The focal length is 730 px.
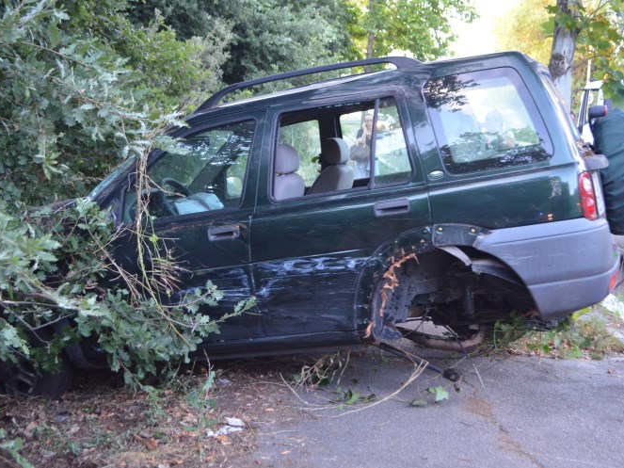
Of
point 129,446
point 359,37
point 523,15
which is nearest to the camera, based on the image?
point 129,446

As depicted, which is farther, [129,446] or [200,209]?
[200,209]

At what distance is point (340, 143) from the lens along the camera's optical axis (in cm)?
558

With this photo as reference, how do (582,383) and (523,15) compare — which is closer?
(582,383)

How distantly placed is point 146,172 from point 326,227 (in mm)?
1314

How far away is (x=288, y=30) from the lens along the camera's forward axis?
14.4 metres

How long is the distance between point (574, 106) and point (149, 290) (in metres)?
25.4

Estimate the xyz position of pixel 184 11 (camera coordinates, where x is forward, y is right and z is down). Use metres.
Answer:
(12.83, -2.23, -3.87)

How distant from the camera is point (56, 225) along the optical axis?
470cm

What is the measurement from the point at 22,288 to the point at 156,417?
56.2 inches

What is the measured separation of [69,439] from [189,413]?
0.73 meters

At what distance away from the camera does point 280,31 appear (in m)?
14.5

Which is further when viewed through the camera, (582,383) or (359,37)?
(359,37)

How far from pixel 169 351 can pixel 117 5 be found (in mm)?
4117

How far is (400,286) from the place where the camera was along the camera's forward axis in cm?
484

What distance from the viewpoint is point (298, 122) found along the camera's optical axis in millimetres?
5339

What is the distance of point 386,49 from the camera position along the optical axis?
62.3ft

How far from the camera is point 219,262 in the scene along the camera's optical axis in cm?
485

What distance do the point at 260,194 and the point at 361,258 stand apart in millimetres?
802

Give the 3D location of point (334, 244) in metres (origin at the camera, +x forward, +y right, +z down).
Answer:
(4.65, 0.14, 0.07)

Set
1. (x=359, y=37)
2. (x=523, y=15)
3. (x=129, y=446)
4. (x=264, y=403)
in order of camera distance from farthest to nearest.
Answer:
(x=523, y=15) → (x=359, y=37) → (x=264, y=403) → (x=129, y=446)

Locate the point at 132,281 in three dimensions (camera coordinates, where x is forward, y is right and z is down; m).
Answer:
(4.89, -1.19, 0.31)

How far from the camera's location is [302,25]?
14.4m
